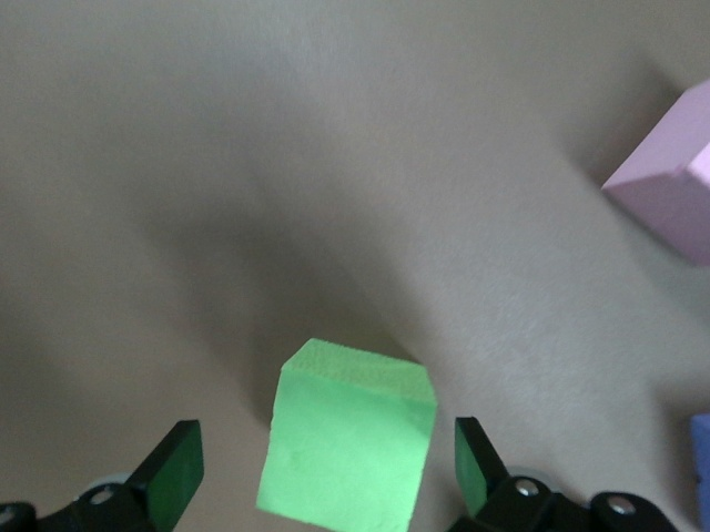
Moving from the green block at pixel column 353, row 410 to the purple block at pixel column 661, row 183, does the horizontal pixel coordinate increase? yes
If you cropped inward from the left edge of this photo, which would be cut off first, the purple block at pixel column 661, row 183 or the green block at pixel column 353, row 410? the green block
